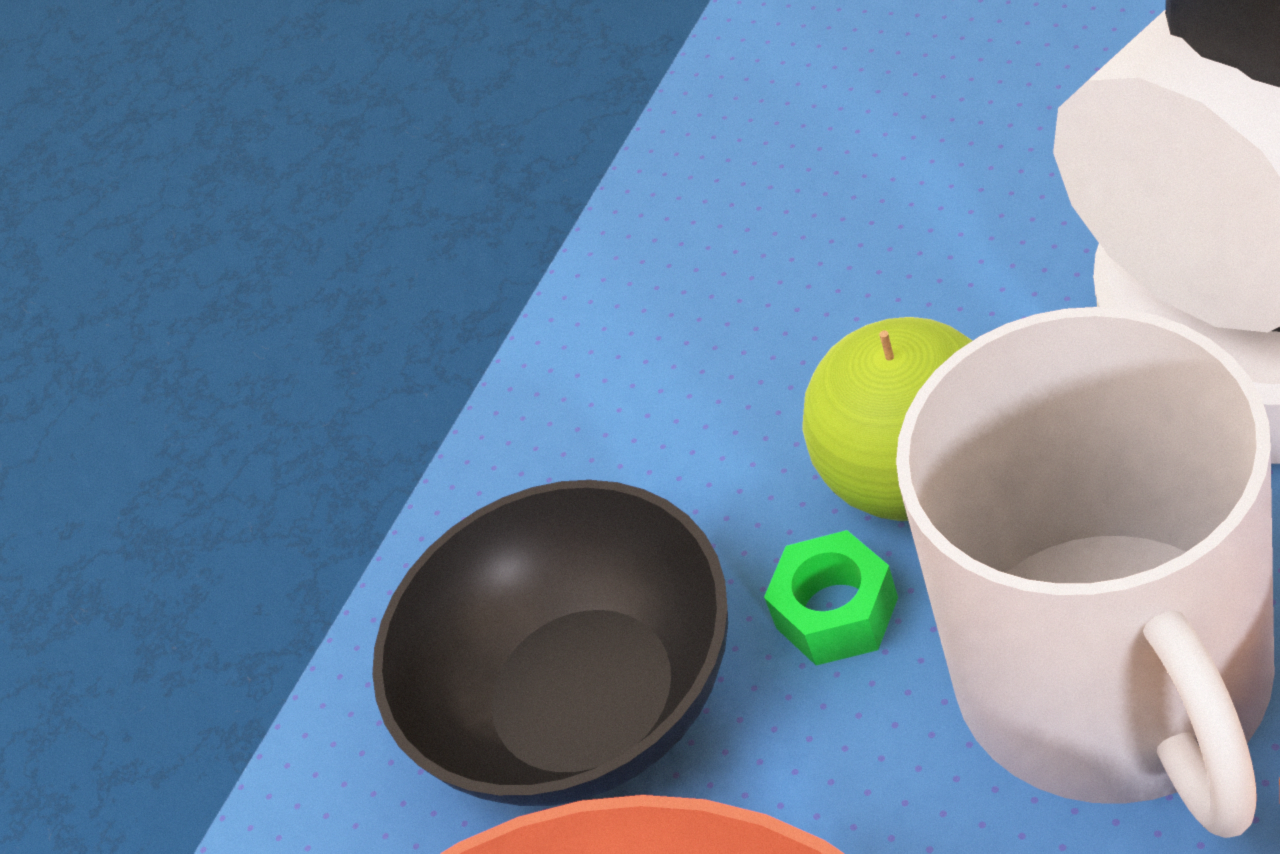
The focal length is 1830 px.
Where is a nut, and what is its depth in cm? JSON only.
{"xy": [822, 572], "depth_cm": 53.9}
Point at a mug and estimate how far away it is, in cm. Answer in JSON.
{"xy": [1094, 499], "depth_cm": 51.2}
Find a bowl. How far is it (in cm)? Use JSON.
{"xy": [552, 643], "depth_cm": 55.4}
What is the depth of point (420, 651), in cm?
54.1
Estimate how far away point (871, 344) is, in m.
0.526
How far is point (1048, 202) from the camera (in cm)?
61.9
